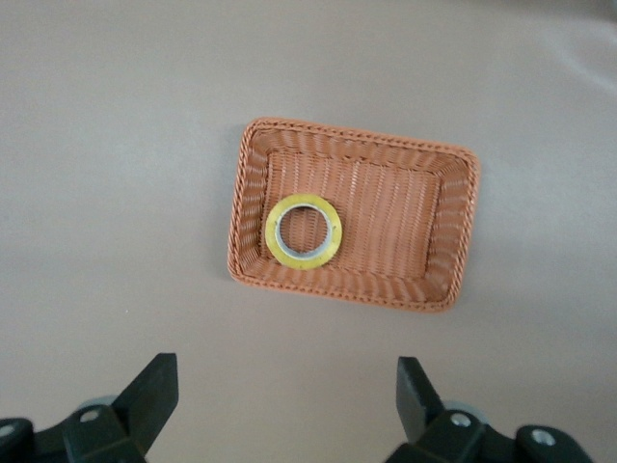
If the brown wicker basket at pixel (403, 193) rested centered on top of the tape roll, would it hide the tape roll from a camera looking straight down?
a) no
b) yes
b)
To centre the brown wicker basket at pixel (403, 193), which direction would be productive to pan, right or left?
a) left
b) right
b)
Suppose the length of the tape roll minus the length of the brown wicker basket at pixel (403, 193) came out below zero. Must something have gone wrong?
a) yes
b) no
b)
